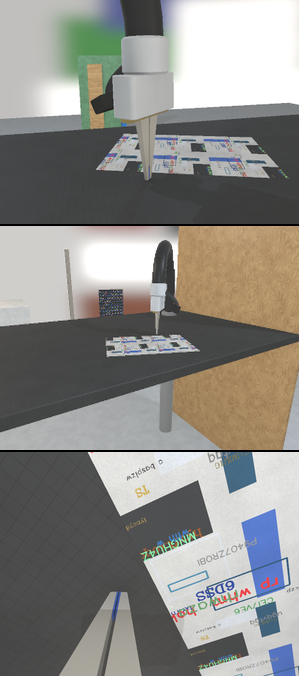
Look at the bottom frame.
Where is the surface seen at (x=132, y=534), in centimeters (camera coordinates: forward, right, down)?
(10.0, -1.0, -1.6)

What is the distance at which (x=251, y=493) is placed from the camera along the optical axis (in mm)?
92

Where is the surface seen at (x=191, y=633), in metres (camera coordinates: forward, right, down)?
(0.135, 0.031, 0.051)

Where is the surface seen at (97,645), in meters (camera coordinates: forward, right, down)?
(0.077, -0.022, 0.035)

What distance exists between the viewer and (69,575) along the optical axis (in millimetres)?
110

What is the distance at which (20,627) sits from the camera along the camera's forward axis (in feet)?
0.417

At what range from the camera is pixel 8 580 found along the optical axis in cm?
11.0

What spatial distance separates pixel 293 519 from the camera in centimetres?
9.9

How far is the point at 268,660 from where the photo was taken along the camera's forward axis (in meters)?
0.151

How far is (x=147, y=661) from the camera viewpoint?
148 millimetres

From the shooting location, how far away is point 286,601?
0.124 m

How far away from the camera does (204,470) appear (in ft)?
0.285

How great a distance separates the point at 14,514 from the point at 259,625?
0.170 metres
